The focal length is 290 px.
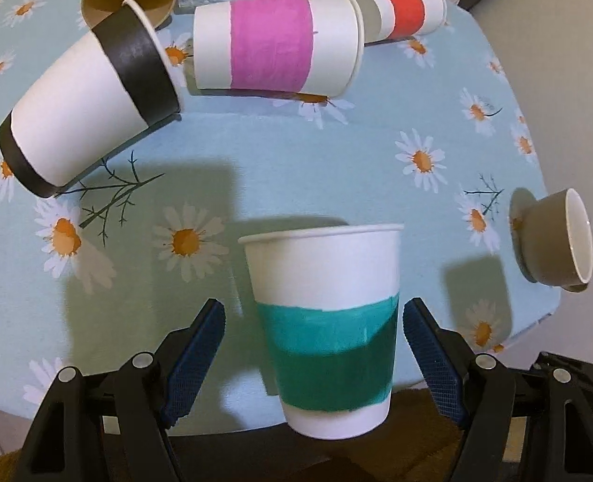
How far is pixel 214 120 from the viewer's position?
0.532ft

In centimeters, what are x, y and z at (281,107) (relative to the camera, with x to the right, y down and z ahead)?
(-1.1, -8.8, 17.8)

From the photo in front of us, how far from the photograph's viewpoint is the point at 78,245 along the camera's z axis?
0.128 metres

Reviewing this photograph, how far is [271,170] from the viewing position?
0.554 feet

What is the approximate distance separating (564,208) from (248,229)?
0.885 ft

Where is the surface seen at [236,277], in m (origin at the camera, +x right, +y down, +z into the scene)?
(-0.032, 0.020, 0.154)

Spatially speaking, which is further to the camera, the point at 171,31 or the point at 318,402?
the point at 171,31

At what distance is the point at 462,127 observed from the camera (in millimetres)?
236

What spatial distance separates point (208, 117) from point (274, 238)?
10.8cm

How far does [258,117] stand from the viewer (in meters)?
0.172

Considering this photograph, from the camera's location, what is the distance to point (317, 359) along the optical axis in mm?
102

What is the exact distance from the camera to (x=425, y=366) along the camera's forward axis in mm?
91

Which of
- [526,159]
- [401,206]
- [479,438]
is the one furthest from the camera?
[526,159]

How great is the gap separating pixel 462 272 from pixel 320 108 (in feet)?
0.547

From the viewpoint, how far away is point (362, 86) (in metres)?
0.203

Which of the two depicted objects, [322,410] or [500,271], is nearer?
[322,410]

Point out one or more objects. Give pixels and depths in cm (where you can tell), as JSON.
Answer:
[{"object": "teal band", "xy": [331, 330]}, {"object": "red band", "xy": [402, 8]}, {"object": "counter", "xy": [268, 159], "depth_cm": 16.9}, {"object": "pink band", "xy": [275, 48]}, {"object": "small grey ceramic cup", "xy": [554, 241], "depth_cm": 18.6}]

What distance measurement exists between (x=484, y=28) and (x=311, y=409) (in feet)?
3.151
